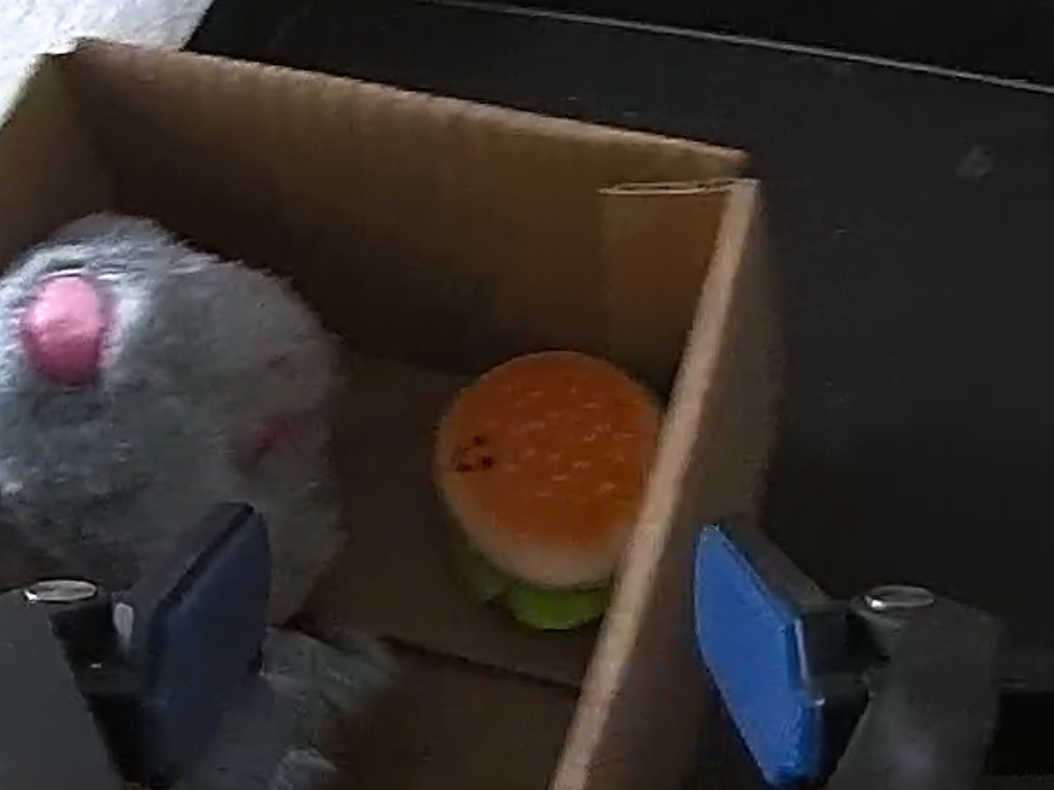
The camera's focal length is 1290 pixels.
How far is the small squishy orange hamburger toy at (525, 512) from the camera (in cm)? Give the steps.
True span ≈ 5.3 cm
Edges: (499, 605), (572, 351)
Span in the image = √((572 - 499)² + (605 - 351)²) = 264 px
Distance from the camera = focal length × true span / span in the image = 1290 × 5.3 / 264 = 25.9 cm
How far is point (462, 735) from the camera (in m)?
0.24
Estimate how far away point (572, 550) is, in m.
0.24
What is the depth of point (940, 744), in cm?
7.2
